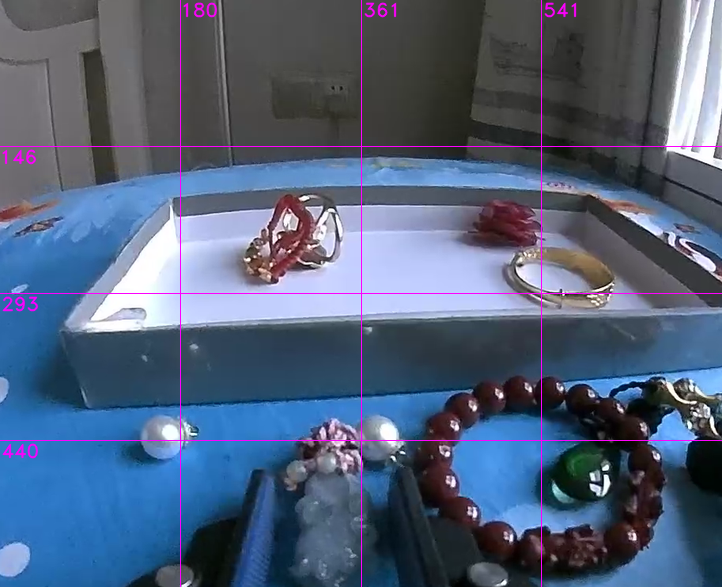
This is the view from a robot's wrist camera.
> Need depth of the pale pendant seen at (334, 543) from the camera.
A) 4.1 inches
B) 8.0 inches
A) 4.1 inches
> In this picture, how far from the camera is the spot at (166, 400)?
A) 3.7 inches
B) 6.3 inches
B) 6.3 inches
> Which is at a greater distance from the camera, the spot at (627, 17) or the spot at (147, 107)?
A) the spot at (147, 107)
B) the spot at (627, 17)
A) the spot at (147, 107)
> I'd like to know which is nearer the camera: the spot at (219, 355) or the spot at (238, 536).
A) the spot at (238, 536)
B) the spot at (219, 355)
A) the spot at (238, 536)
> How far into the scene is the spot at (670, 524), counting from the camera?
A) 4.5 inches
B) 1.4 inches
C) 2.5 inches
A) 4.5 inches
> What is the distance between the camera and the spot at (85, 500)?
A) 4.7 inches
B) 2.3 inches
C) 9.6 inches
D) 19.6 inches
A) 4.7 inches
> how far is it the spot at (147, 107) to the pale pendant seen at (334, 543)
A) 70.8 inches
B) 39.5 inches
B) 39.5 inches
